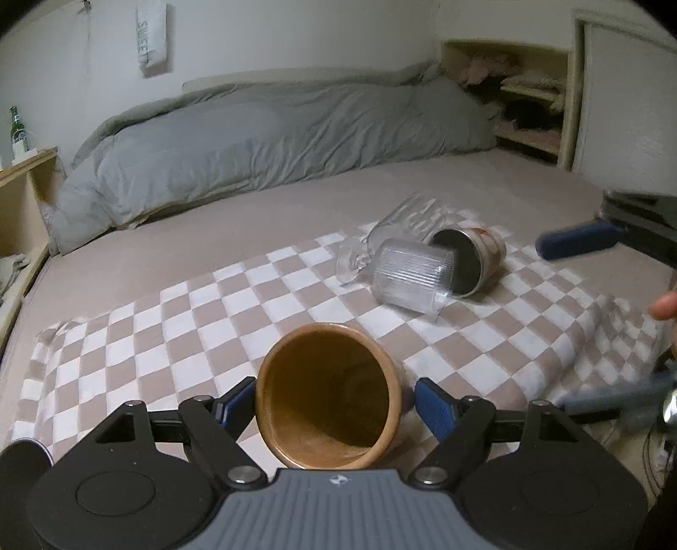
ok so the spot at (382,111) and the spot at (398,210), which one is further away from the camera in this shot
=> the spot at (382,111)
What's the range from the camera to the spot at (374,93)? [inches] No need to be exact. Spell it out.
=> forty-five inches
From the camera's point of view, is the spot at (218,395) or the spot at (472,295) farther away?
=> the spot at (472,295)
